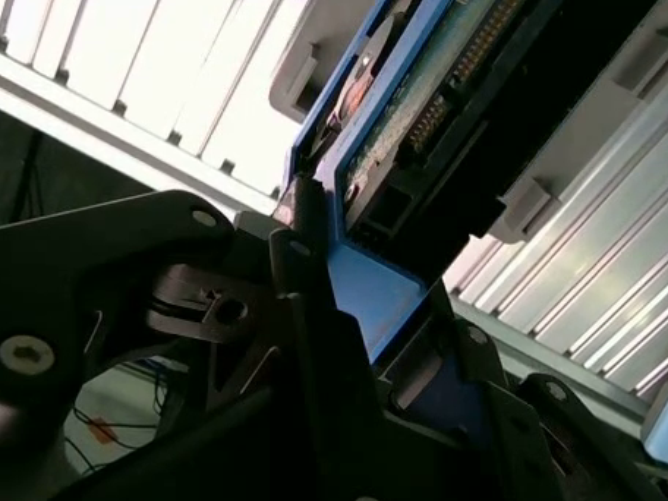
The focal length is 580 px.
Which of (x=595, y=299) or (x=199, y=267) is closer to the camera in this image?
(x=199, y=267)

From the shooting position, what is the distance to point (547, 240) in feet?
1.42

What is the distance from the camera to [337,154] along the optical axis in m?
0.17

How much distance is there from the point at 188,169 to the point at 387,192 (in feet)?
0.98

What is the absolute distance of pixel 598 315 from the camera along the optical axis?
467 mm

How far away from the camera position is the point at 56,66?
36.9 cm

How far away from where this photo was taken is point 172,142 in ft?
1.30

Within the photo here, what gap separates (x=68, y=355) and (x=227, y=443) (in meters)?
0.02

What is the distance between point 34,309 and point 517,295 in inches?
16.78

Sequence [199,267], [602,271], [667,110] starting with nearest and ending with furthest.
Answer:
[199,267]
[667,110]
[602,271]

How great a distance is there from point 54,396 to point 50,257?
0.03 m

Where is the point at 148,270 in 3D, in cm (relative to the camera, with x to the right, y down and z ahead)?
(-3.2, 0.3, 9.7)

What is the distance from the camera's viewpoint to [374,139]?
5.86 inches

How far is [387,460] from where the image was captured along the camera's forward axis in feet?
0.24

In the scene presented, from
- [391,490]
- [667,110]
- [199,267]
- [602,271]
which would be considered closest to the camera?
[391,490]

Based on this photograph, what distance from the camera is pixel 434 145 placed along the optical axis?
0.12 m

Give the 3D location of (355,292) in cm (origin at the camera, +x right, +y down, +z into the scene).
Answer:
(0.5, 1.0, 13.3)

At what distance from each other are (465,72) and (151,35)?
29.6 cm

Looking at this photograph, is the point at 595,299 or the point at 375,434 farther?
the point at 595,299

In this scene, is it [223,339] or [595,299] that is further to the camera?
[595,299]

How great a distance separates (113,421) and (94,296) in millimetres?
1480

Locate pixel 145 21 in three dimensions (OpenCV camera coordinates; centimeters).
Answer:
(-11.5, -14.0, 35.8)

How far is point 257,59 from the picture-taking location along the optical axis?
1.214 feet
